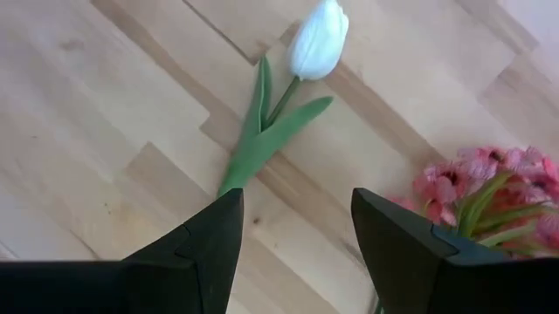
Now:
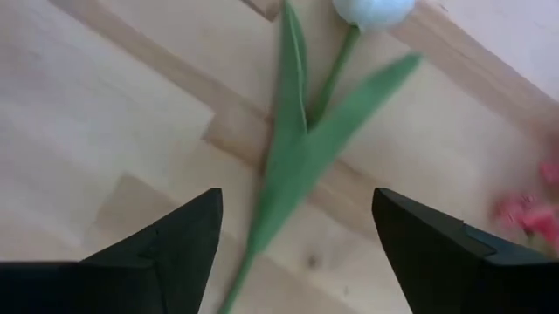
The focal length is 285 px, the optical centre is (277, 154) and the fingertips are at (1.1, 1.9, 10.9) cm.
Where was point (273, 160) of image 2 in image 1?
[239, 147]
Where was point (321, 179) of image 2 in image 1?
[267, 163]
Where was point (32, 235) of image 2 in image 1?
[84, 171]
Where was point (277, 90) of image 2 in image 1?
[249, 106]
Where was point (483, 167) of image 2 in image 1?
[374, 173]
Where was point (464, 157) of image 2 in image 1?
[362, 164]
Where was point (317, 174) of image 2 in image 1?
[264, 159]
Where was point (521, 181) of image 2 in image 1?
[401, 187]
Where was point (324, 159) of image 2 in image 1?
[270, 150]
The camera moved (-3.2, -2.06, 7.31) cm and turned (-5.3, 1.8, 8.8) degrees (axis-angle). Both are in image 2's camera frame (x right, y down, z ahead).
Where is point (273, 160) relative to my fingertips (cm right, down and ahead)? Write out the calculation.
In image 1: (239, 147)
Lens distortion: small
Corrected for the turn = (239, 147) rotated by (5.3, -1.8, -8.8) degrees = (227, 127)
Parallax in x = 227 - 273 = -46 px
Pixels from centre = 227 - 277 = -50 px
Depth = (focal length · move right - pixels from centre · move ahead) / parallax = (285 · (-3.2) - (-50) · 7.31) / (-46) = (-912 - (-365.5)) / (-46) = -546.5 / (-46) = 11.9 cm
Right of the camera = (x - centre x) · depth / focal length = (273 - 277) · 11.9 / 285 = -0.2 cm
Down from the camera = (y - centre y) · depth / focal length = (160 - 154) · 11.9 / 285 = 0.3 cm
Offset = (right, down, depth) - fingertips = (-0.2, 0.3, 11.9) - (1.1, 1.9, 10.9) = (-1.3, -1.6, 1.0) cm
If I closed now, would that point be between the fingertips? maybe
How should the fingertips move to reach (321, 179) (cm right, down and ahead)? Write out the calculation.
In image 1: (267, 163)
Lens distortion: small
Corrected for the turn = (267, 163) rotated by (5.3, -1.8, -8.8) degrees = (258, 139)
Parallax in x = 258 - 321 = -63 px
Pixels from centre = 258 - 277 = -19 px
Depth = (focal length · move right - pixels from centre · move ahead) / parallax = (285 · (-3.2) - (-19) · 7.31) / (-63) = (-912 - (-138.89)) / (-63) = -773.11 / (-63) = 12.3 cm
Right of the camera = (x - centre x) · depth / focal length = (321 - 277) · 12.3 / 285 = 1.9 cm
Down from the camera = (y - centre y) · depth / focal length = (179 - 154) · 12.3 / 285 = 1.1 cm
Offset = (right, down, depth) - fingertips = (1.9, 1.1, 12.3) - (1.1, 1.9, 10.9) = (0.8, -0.8, 1.4) cm
If I closed now, would that point be between the fingertips? no
